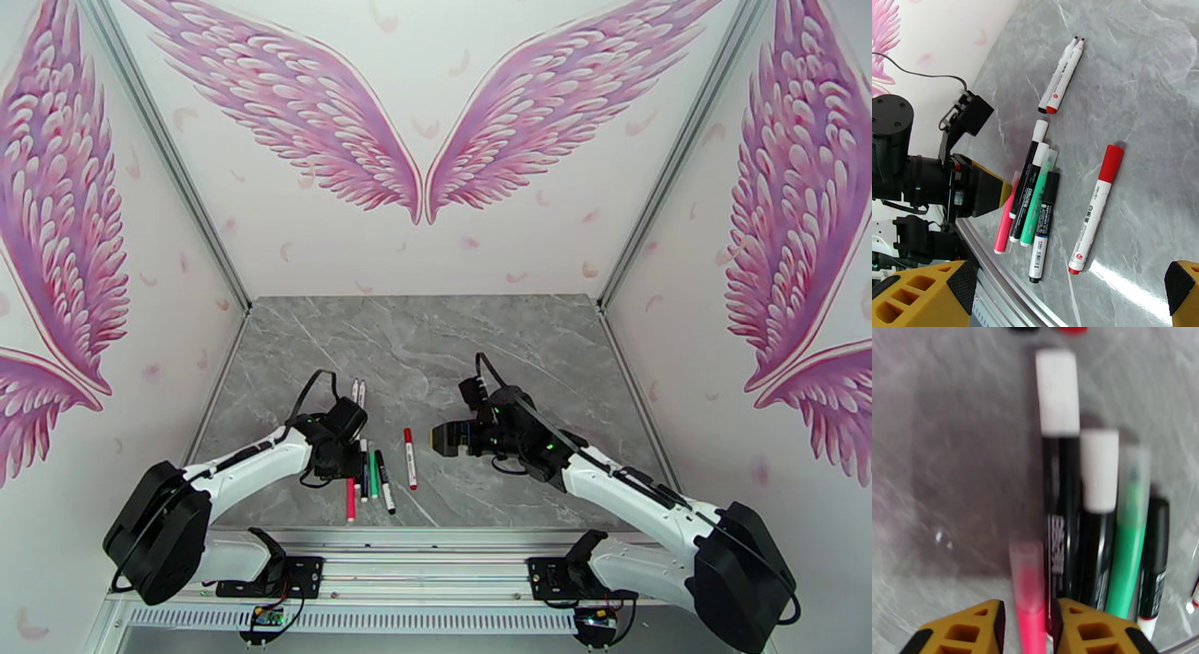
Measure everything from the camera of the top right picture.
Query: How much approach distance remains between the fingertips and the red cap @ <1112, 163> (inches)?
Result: 5.9 inches
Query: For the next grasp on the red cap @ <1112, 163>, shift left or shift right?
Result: right
